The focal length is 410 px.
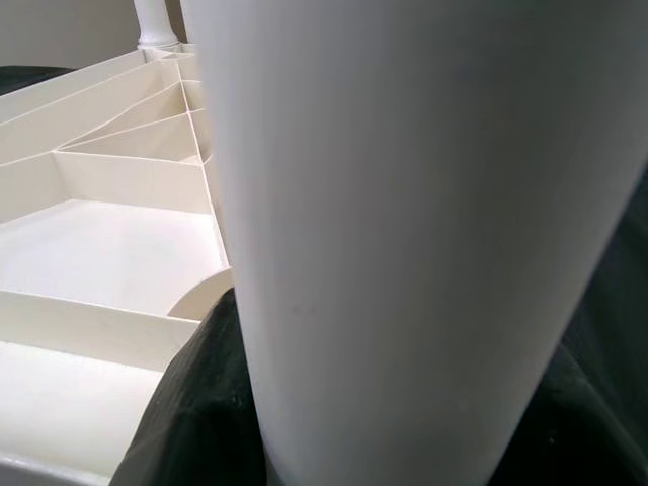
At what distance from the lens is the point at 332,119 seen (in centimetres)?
4.5

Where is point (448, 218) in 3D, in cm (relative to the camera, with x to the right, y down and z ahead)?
(1.4, -0.2, 4.8)

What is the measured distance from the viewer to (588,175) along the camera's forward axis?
0.155ft

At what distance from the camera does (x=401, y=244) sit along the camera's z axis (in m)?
0.05

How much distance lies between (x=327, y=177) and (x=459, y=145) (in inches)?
0.59

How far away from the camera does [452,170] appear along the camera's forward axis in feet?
0.15

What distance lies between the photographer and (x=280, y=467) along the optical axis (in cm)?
6.1

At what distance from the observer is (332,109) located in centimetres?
4.5

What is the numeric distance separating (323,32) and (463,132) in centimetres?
1.8

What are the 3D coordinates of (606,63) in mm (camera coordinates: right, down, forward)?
(29, -18, 41)

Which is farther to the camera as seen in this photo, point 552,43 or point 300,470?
point 300,470

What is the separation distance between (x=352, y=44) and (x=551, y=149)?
24 mm

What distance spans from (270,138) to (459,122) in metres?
0.02

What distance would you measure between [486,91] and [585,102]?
11 mm

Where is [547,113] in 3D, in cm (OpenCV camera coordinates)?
(2.3, -1.3, 4.3)

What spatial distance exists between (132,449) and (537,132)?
66 millimetres

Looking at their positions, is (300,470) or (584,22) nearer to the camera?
(584,22)

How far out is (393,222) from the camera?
0.160 ft

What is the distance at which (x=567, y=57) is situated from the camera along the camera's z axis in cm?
4.0

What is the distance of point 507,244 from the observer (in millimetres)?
49
